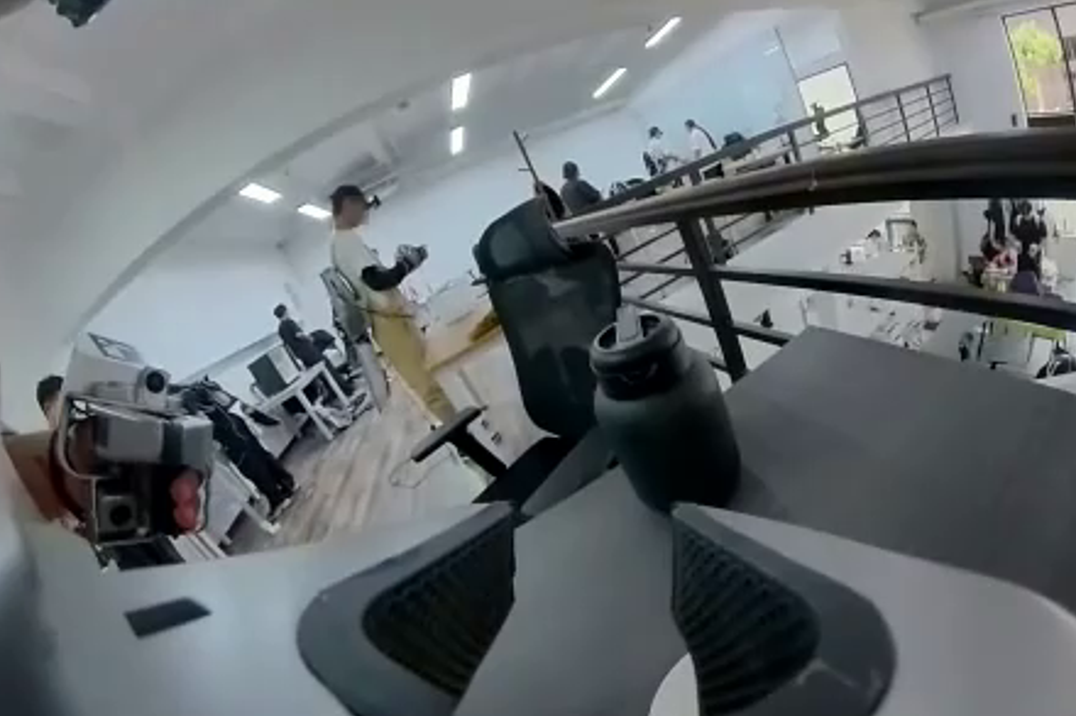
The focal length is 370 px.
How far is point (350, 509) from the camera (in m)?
2.47
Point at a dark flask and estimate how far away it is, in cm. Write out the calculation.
Location: (663, 414)
Edges: (606, 432), (720, 389)
Size in pixels = √((720 - 606)² + (432 - 389)²) = 122 px
True size ≈ 12.0 cm
Depth = focal length × true size / size in pixels = 370 × 12.0 / 122 = 36.4 cm
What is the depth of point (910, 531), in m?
0.24
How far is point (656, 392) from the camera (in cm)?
33.4
